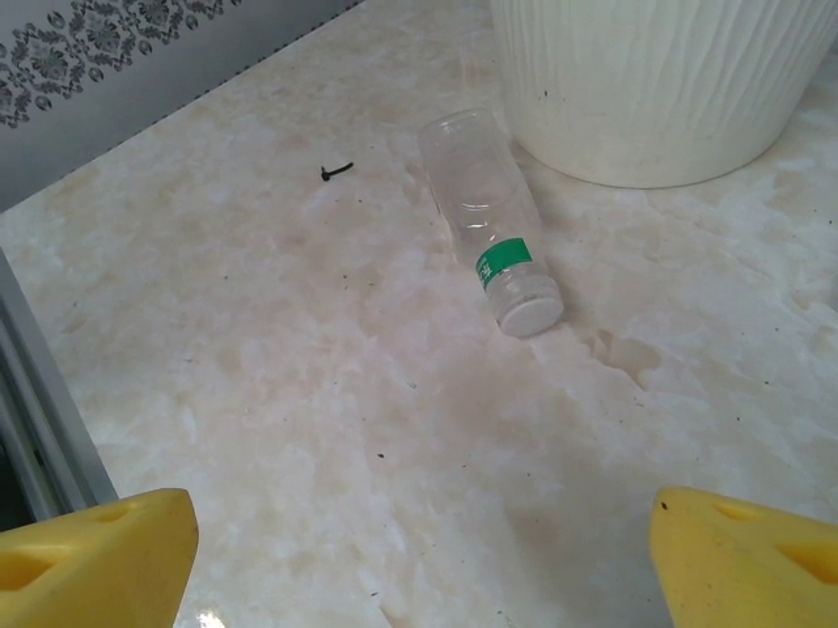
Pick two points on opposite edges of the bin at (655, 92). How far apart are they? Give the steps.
Actual span ≈ 19.6 cm
Edge pixels: (503, 94), (801, 94)
Span in pixels = 801 − 503 = 298 px
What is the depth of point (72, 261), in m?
0.438
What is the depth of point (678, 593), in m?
0.085
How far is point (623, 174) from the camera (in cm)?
36.4
